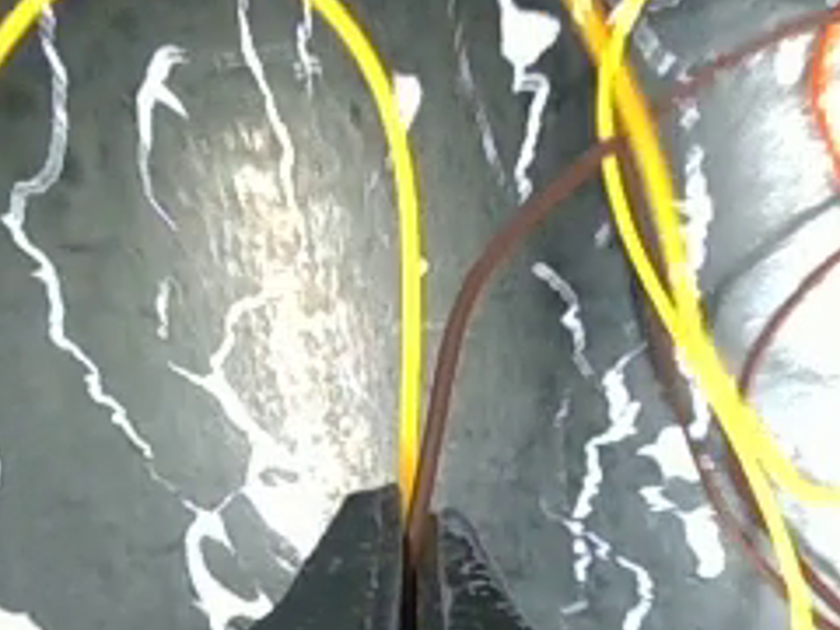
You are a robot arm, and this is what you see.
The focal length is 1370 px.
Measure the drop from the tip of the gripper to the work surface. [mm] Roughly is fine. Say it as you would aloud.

Seventy-three millimetres.

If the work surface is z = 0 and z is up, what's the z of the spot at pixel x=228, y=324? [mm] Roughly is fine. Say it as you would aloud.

Zero millimetres.

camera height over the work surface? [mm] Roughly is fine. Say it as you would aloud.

Two hundred eleven millimetres.

